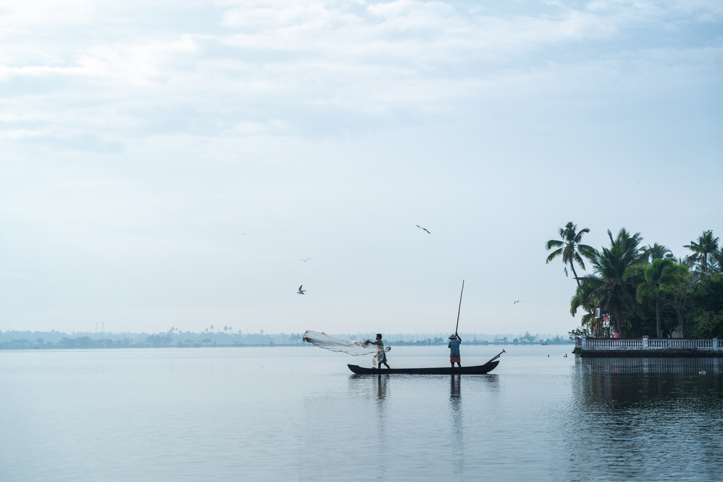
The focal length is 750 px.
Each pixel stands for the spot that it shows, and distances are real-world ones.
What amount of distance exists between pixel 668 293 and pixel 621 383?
1511 inches

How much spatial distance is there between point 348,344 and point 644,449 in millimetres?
30999

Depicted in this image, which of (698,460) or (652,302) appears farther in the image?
(652,302)

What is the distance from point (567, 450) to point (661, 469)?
2687mm

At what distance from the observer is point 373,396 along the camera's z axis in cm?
3198

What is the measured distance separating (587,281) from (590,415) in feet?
169

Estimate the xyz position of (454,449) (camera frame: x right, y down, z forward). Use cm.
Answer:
(213, 477, 1717)

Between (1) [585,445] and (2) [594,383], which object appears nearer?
(1) [585,445]

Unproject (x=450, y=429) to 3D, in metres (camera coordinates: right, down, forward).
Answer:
(2.44, 5.17, 20.66)

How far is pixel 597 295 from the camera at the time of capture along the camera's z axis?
2793 inches

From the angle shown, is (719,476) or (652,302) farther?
(652,302)

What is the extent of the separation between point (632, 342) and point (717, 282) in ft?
32.6

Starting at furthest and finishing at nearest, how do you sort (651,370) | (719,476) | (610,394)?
(651,370), (610,394), (719,476)

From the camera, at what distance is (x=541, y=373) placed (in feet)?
167

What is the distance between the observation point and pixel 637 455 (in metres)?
15.6

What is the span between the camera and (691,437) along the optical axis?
17922 mm

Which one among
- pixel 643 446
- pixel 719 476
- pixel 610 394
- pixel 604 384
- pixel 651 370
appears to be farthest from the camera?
pixel 651 370

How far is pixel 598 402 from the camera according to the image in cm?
2725

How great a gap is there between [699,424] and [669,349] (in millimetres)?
50550

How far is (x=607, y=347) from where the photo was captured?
6906 centimetres

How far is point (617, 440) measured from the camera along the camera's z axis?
58.2 ft

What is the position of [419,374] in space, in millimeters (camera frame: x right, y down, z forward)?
(3354, 7780, 43844)

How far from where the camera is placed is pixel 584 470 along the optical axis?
46.9ft
